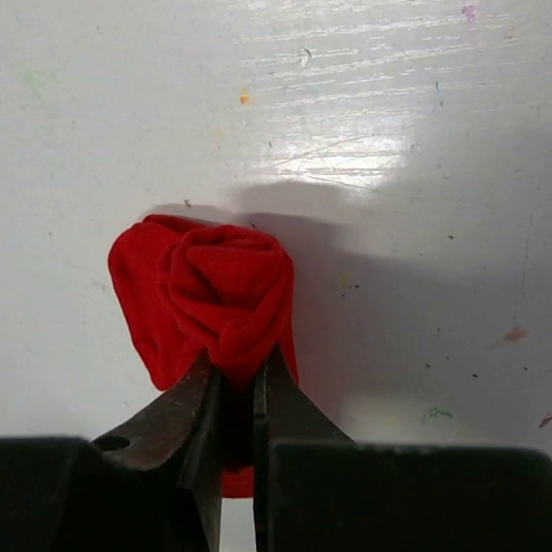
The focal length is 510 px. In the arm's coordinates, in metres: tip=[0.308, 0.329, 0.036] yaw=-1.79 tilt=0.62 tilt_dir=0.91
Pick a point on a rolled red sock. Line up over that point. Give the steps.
Rolled red sock: pixel (214, 291)
Going straight down, the gripper lands at: (288, 306)
Offset right in the picture ≈ -0.007 m
Offset up in the picture ≈ 0.021 m
Picture right, in the arm's axes = (cos(yaw), sin(yaw)) = (cos(-1.79), sin(-1.79)) = (-0.217, -0.976)
Picture up, in the arm's axes = (-sin(yaw), cos(yaw)) = (0.976, -0.217)
Move = offset right × picture right + offset up × picture up = -0.007 × (-0.217, -0.976) + 0.021 × (0.976, -0.217) = (0.022, 0.002) m
Goal = tip + move = (0.308, 0.329) + (0.022, 0.002) = (0.330, 0.331) m
Length of the move = √(0.022² + 0.002²) = 0.022 m
Lined up to begin with (within 0.02 m)? 0.022 ≥ 0.02, so no
